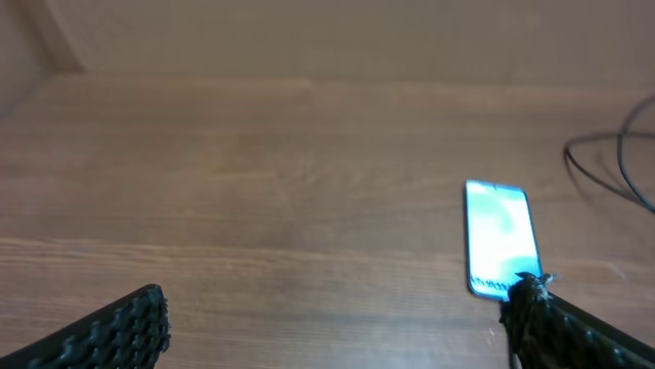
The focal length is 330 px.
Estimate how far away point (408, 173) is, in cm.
46.0
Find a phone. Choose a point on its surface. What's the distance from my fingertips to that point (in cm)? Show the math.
Where the fingertips would meet: pixel (325, 303), depth ≈ 9.5 cm
Phone: pixel (501, 240), depth ≈ 37.7 cm
Forward = object depth - fingertip depth = 37.7 - 9.5 = 28.2 cm
Right of the fingertips ≈ 19.9 cm
Down from the fingertips ≈ 2.9 cm
Total distance = sqrt(forward^2 + right^2 + down^2) = sqrt(28.2^2 + 19.9^2 + 2.9^2) = 34.6 cm
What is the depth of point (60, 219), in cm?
40.7
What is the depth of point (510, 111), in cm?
56.0
